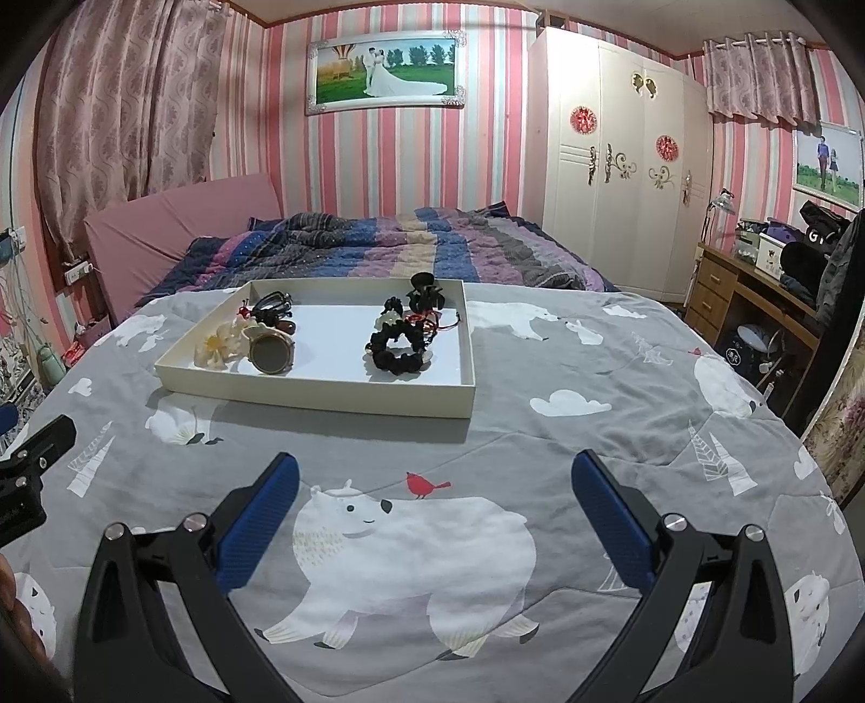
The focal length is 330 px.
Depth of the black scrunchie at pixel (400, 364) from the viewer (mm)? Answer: 320 millimeters from the camera.
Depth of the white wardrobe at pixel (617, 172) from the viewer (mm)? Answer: 1907 millimeters from the camera.
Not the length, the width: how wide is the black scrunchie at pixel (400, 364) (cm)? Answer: That'd be about 5.7 centimeters.
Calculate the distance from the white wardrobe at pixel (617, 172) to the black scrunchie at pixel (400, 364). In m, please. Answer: Around 2.503 meters, point to point.
